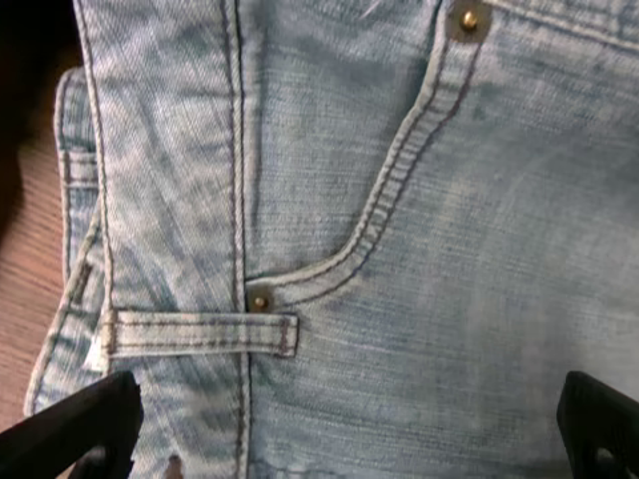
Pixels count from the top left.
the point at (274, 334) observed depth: 6.0 inches
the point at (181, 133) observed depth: 5.5 inches
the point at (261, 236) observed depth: 5.8 inches
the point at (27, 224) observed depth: 6.8 inches
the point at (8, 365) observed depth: 6.8 inches
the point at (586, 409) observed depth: 3.2 inches
